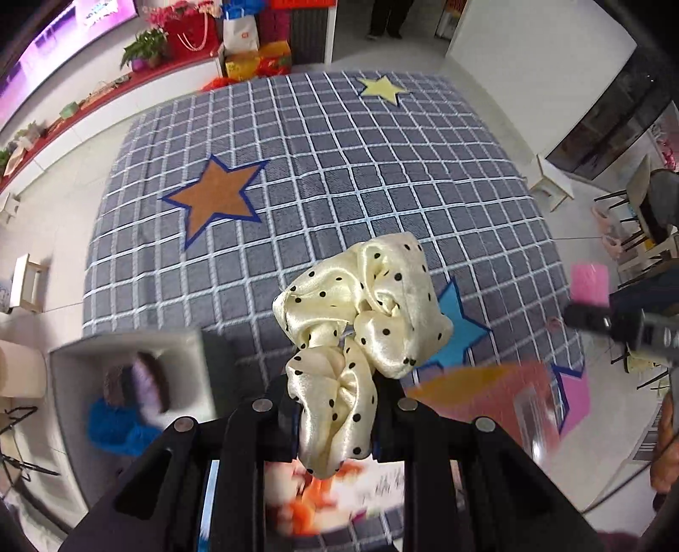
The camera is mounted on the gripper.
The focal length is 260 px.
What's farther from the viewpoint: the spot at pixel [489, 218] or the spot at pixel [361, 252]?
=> The spot at pixel [489, 218]
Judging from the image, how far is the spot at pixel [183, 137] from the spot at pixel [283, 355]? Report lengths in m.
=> 0.389 m
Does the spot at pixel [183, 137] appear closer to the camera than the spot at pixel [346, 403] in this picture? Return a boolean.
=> False
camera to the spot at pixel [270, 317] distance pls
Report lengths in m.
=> 0.272 m
